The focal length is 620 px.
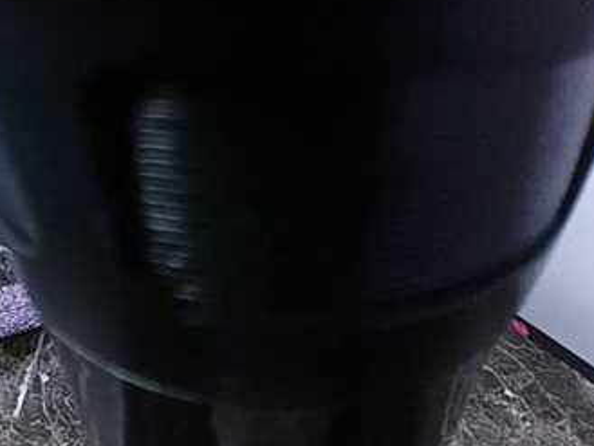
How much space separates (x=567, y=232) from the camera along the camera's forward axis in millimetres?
506

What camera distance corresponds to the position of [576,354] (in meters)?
0.545

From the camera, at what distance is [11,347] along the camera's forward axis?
46.7 centimetres

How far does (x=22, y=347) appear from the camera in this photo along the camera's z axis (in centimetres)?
47.1

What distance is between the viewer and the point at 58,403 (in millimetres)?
437

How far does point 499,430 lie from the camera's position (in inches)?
18.11

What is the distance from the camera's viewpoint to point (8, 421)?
0.416 metres

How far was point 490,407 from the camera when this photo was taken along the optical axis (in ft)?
1.567
